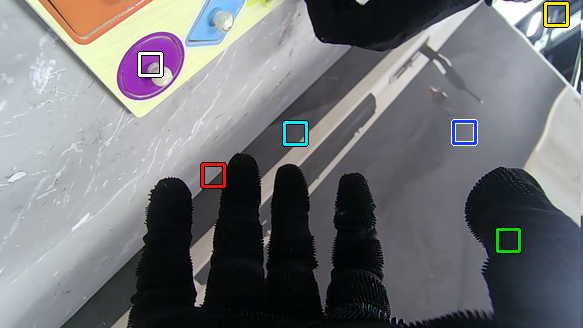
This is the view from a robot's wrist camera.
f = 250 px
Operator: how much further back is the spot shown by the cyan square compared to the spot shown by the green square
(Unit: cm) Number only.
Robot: 50.5
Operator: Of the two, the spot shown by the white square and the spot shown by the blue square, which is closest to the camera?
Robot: spot shown by the white square
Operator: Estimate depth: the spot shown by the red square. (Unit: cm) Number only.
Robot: 47.0
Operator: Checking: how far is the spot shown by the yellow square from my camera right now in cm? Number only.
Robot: 295.2
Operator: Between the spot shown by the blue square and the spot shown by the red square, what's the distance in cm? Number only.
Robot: 68.4
